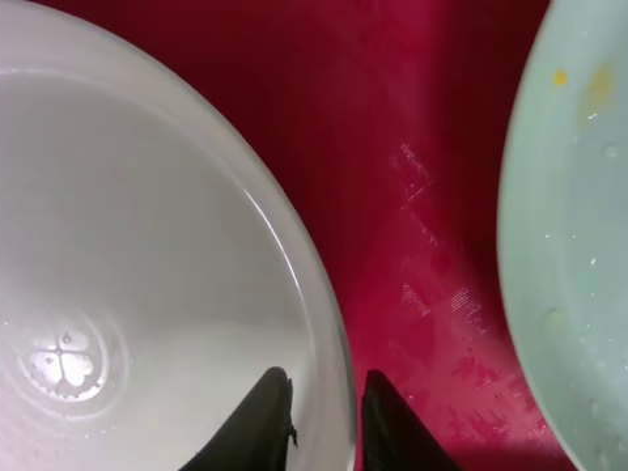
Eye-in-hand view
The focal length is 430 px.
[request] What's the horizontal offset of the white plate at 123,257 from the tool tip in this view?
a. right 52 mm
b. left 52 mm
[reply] b
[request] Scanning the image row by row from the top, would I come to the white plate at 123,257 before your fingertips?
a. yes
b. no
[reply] a
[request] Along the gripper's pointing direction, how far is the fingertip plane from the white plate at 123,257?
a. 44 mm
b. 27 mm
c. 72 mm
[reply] b
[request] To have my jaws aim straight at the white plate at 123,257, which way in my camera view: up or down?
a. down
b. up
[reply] b
